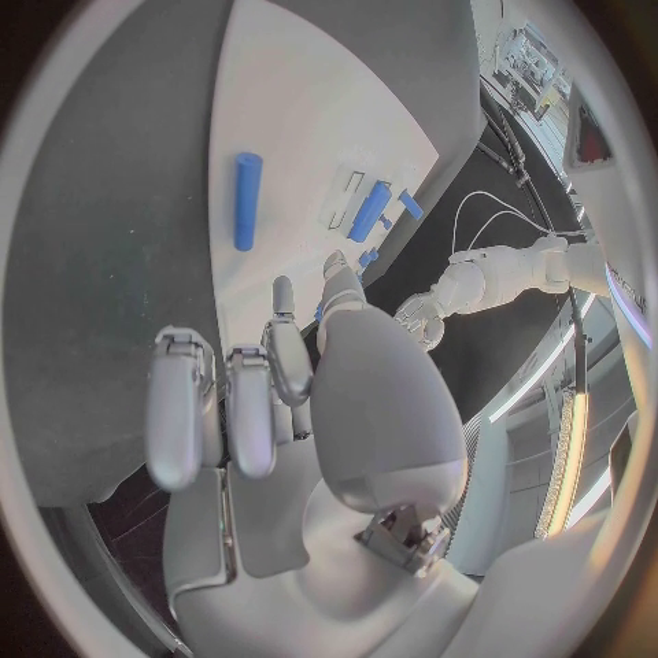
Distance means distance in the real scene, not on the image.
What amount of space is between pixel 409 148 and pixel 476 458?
210.8 cm

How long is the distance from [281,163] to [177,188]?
65 millimetres

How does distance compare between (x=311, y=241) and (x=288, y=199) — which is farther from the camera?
(x=311, y=241)

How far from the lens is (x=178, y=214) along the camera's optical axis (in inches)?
3.10

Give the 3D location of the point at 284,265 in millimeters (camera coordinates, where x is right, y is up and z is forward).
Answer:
(-41, 55, 195)

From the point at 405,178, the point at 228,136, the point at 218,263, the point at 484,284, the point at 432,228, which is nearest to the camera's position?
the point at 228,136

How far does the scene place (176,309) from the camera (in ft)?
0.397

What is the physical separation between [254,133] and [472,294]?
42.0cm

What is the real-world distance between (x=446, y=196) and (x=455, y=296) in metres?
0.460

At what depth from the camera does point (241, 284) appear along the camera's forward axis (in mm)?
164

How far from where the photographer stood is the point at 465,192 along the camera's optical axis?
0.506m

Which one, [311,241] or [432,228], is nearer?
[311,241]

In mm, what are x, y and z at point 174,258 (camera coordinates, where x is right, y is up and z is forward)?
(-94, 36, 94)

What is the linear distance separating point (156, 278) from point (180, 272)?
0.017m

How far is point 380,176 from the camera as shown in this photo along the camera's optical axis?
0.619ft

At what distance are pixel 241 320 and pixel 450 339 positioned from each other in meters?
1.067

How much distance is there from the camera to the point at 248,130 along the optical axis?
7.2 centimetres

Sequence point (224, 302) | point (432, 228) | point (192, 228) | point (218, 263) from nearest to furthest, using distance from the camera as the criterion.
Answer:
1. point (192, 228)
2. point (218, 263)
3. point (224, 302)
4. point (432, 228)

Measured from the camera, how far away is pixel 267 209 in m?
0.123

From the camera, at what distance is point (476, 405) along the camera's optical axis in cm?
90.9

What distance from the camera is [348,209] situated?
17.5cm

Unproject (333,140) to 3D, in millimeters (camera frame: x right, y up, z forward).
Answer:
(9, 113, 112)

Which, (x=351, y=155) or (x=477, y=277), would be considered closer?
(x=351, y=155)
